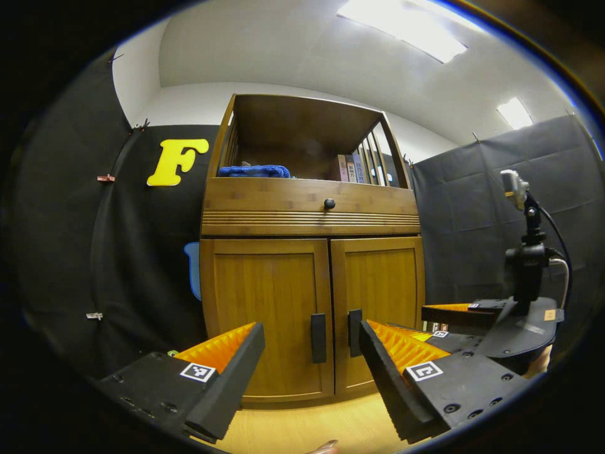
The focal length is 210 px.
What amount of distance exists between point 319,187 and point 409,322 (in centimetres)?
47.0

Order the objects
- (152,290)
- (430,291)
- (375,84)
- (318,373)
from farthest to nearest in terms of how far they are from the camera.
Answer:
(375,84) > (430,291) > (152,290) > (318,373)

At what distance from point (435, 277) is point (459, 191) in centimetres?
65.6

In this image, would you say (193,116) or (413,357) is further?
(193,116)

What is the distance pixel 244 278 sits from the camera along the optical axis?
39.7 centimetres

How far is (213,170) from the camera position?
458 mm

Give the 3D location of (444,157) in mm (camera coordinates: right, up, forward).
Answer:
(1019, 573, 1113)

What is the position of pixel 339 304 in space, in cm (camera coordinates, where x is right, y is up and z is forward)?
(8.1, -19.6, 41.2)

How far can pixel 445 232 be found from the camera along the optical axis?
3.476ft

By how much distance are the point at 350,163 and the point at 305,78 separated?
1.689 metres

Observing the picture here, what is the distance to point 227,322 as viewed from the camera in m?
0.364

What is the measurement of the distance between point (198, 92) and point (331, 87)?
1397mm

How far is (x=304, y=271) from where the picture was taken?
42.3 cm

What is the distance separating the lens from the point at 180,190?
80.2 centimetres

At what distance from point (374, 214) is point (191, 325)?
34.16 inches

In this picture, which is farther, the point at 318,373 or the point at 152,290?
the point at 152,290

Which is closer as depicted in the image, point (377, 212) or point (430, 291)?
point (377, 212)

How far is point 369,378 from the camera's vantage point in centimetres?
37.1

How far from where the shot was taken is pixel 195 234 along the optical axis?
78.0 cm

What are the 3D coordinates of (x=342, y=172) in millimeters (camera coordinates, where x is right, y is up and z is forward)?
(163, 254, 786)

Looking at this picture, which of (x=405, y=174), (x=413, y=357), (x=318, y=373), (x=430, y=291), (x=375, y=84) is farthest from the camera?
(x=375, y=84)

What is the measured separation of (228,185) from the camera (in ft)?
1.438

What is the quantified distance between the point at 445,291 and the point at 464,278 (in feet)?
0.524
